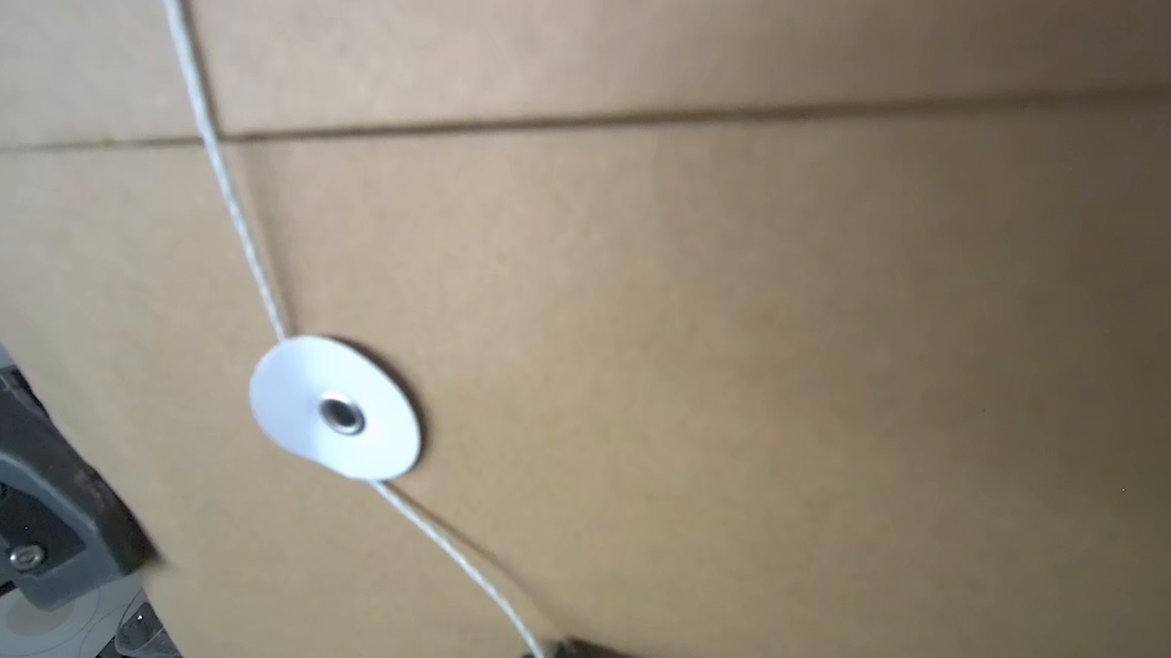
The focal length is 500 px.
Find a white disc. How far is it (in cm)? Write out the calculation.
Location: (328, 404)
Endpoints: (255, 371), (420, 443)
Apparent size = √((420 − 255)² + (443 − 371)²) = 180 px
Real size ≈ 2.9 cm
Depth = focal length × real size ÷ apparent size = 500 × 2.9 ÷ 180 = 8.1 cm
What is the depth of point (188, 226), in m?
0.071
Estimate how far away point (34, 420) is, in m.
0.133
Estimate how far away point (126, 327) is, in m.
0.088
